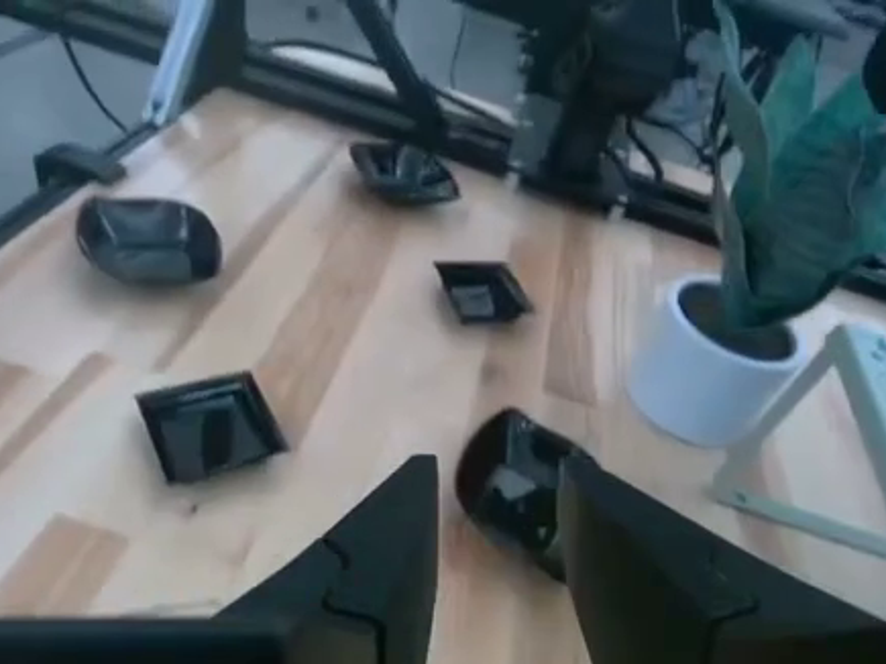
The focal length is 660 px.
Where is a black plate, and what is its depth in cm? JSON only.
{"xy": [216, 434], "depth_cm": 34.9}
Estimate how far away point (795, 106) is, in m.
0.380
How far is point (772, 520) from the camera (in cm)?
41.2
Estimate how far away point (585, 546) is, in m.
0.091
